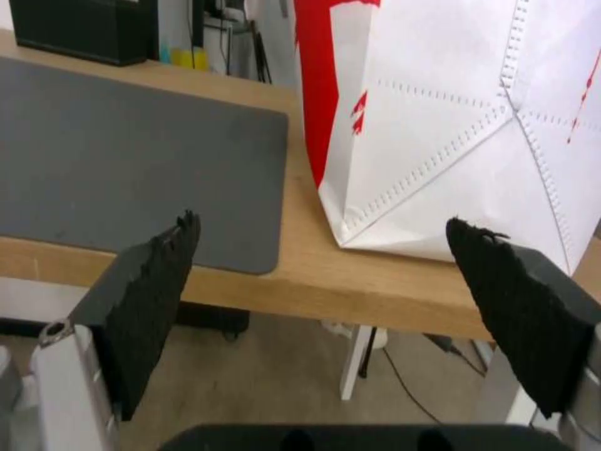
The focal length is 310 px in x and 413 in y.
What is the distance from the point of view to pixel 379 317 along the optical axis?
8.46 inches

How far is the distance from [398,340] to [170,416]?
99.5cm

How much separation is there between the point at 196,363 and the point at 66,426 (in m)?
1.18

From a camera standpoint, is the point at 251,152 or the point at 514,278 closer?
the point at 514,278

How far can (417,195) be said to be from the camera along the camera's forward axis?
0.22 metres

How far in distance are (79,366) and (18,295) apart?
4.601 feet

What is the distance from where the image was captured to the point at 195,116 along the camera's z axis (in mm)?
438

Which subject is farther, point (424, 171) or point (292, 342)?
point (292, 342)

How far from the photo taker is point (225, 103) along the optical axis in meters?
0.53

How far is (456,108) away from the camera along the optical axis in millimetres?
204

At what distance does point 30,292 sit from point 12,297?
6.8 cm

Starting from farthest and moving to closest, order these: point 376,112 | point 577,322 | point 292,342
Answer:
1. point 292,342
2. point 376,112
3. point 577,322

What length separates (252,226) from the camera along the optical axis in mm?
244

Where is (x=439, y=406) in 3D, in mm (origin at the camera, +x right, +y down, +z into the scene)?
(562, 548, 1218)

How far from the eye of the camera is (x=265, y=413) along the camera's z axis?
1.05 m

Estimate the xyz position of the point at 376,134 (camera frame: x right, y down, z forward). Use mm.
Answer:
(54, -49, 215)

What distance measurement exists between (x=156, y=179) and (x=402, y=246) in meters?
0.22

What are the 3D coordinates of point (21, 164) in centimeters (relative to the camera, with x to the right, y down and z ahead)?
(-24.1, -4.0, 25.9)

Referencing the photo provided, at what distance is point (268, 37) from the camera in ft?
8.45

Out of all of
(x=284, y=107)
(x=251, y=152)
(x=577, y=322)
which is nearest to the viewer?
(x=577, y=322)

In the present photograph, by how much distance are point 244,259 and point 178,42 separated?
3.621 feet

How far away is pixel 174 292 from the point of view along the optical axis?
10.5 centimetres

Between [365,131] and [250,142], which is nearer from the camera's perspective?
[365,131]
